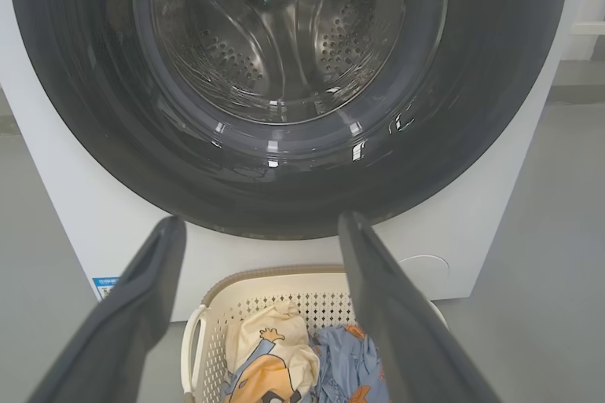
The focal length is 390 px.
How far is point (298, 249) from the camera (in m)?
0.523
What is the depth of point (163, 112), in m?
0.404
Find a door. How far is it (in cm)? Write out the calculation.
Pixel: (86, 78)
Edge pixels: (31, 60), (542, 60)
Span in pixels = 542 - 31 = 511 px
Real span ≈ 46.0 cm
Distance = focal length · real span / span in pixels = 390 · 46.0 / 511 = 35.1 cm
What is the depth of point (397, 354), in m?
0.069
